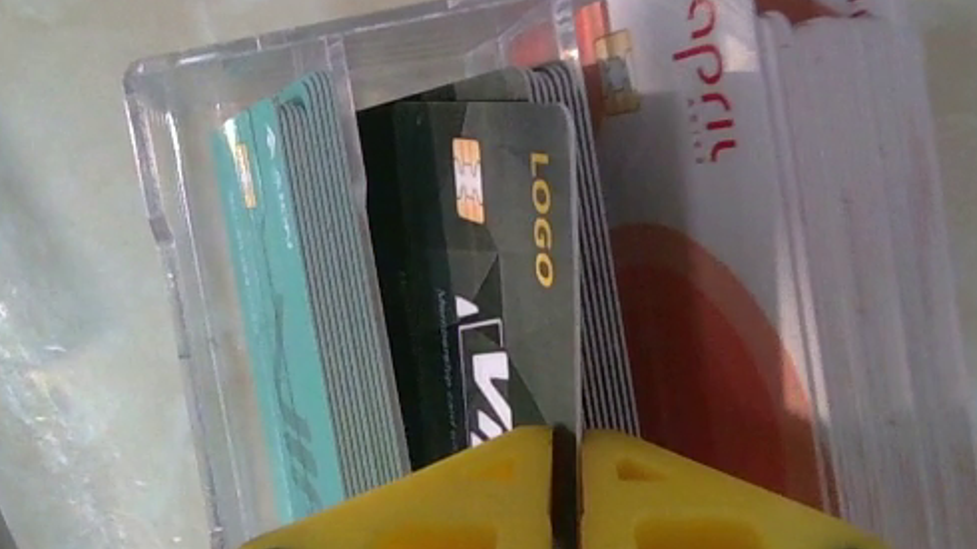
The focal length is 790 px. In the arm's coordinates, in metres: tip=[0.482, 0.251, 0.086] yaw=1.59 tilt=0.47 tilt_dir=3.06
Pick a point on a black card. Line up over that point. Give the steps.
Black card: pixel (491, 286)
Going straight down, the gripper lands at: (546, 347)
Gap right in the picture ≈ -0.009 m
Gap up in the picture ≈ 0.021 m
Picture right, in the arm's axes = (cos(yaw), sin(yaw)) = (cos(1.59), sin(1.59)) = (-0.019, 1.000)
Picture up, in the arm's axes = (-sin(yaw), cos(yaw)) = (-1.000, -0.019)
Move = gap right * picture right + gap up * picture up = -0.009 * (-0.019, 1.000) + 0.021 * (-1.000, -0.019) = (-0.021, -0.009) m
New position = tip + move = (0.482, 0.251) + (-0.021, -0.009) = (0.461, 0.242) m
Length of the move = sqrt((-0.021)^2 + (-0.009)^2) = 0.023 m
Already lined up (within 0.02 m)? 0.023 >= 0.02, so no
